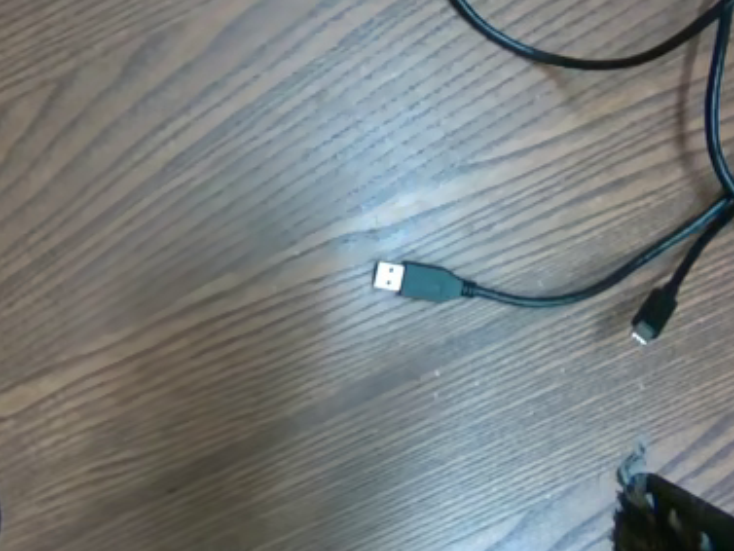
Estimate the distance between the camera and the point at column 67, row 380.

about 29.3 centimetres

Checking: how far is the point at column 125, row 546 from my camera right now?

about 29.7 centimetres

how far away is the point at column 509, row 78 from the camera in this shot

about 30.6 centimetres

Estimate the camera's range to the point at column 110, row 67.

about 29.1 centimetres

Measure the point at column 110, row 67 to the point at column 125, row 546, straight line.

about 23.0 centimetres

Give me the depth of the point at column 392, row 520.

about 30.6 centimetres

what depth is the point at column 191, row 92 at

about 29.5 centimetres

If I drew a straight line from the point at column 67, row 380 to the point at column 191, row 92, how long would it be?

about 15.0 centimetres

